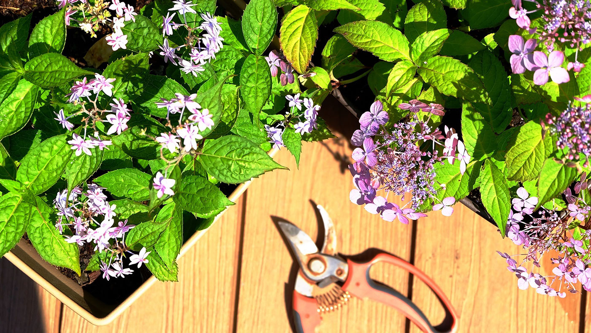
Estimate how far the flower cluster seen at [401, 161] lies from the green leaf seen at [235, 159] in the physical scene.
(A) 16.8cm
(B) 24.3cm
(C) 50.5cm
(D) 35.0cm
(A) 16.8cm
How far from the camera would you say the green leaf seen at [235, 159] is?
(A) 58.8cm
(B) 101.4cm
(A) 58.8cm
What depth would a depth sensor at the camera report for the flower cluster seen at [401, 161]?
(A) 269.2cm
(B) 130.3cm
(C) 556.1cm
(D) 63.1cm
(D) 63.1cm
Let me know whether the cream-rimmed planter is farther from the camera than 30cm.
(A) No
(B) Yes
(B) Yes
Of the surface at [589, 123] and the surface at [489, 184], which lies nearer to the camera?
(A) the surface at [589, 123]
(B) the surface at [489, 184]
(A) the surface at [589, 123]
